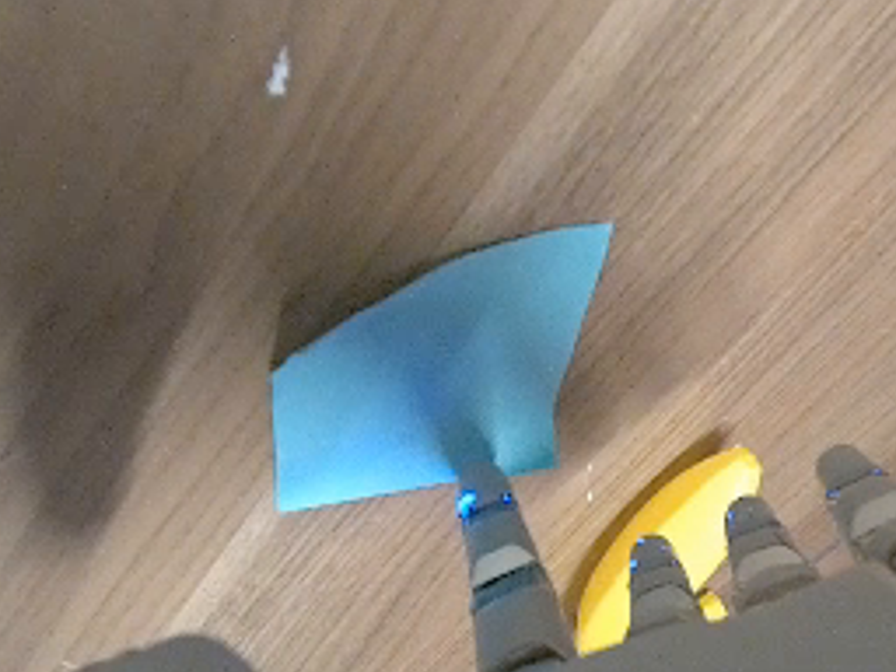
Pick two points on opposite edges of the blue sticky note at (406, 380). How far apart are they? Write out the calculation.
Physical size ≈ 7.6 cm
Opposite edges: (272, 411), (576, 343)
Size in the image = √((576 - 272)² + (411 - 343)²) = 312 px
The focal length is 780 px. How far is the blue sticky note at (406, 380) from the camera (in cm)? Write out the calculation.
Depth = focal length × physical size / size in the image = 780 × 7.6 / 312 = 19.0 cm
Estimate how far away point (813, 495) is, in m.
0.376
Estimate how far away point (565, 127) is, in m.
0.151
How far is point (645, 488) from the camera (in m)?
0.288
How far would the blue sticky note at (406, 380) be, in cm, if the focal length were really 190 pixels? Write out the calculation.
Depth = focal length × physical size / size in the image = 190 × 7.6 / 312 = 4.6 cm
